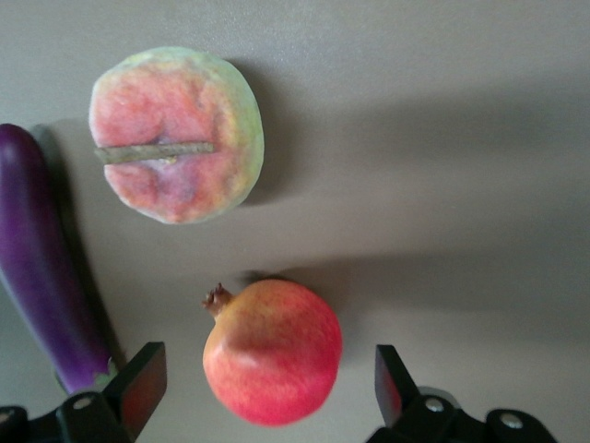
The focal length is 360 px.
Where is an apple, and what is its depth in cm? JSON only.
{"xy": [273, 361], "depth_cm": 16.8}
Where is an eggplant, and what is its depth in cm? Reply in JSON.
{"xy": [41, 250], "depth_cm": 23.2}
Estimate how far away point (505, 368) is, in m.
0.218
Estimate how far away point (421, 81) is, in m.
0.173
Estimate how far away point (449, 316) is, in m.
0.214
